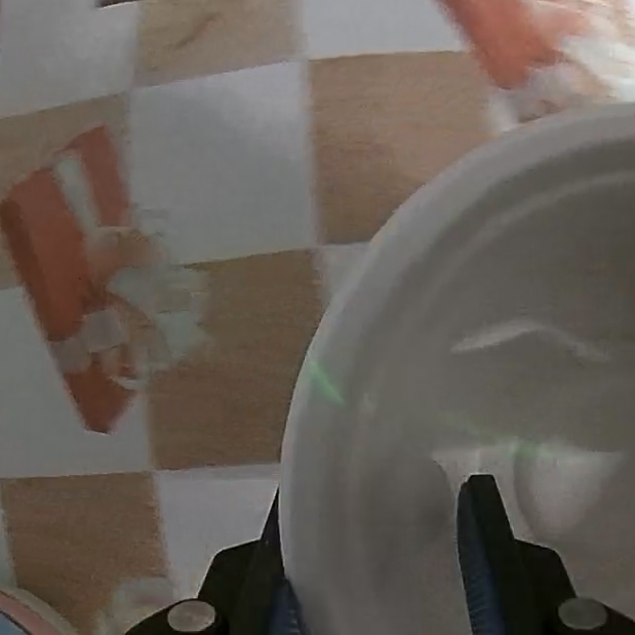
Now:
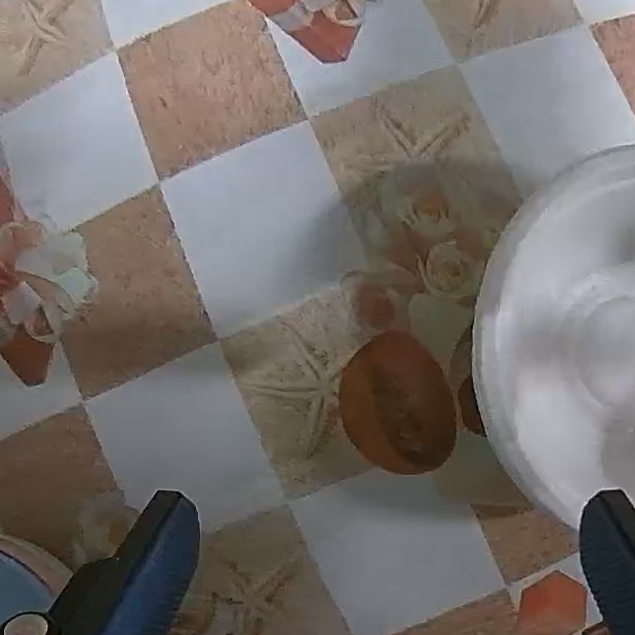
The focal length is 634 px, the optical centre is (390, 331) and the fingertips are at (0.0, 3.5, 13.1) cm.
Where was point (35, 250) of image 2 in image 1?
[138, 273]
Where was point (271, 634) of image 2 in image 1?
out of view
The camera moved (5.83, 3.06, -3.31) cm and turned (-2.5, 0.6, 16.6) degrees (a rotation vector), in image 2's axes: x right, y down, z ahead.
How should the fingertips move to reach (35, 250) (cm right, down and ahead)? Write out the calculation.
In image 1: (138, 273)
Lens distortion: too large to triangulate
Depth by eye ~ 23.5 cm
Right of the camera ~ -14.9 cm
Down from the camera ~ -3.4 cm
From the fingertips = (right, down, depth) - fingertips = (-14.9, -3.4, 23.5) - (0.0, 3.5, 13.1) = (-14.9, -6.9, 10.4) cm
Would the fingertips close on that exact spot? no
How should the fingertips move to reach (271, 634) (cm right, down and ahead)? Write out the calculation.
In image 1: out of view, so can't triangulate
Depth by eye ~ 23.5 cm
Right of the camera ~ -4.9 cm
Down from the camera ~ 12.4 cm
From the fingertips = (right, down, depth) - fingertips = (-4.9, 12.4, 23.5) - (0.0, 3.5, 13.1) = (-4.9, 8.9, 10.4) cm
Would the fingertips close on that exact spot? no
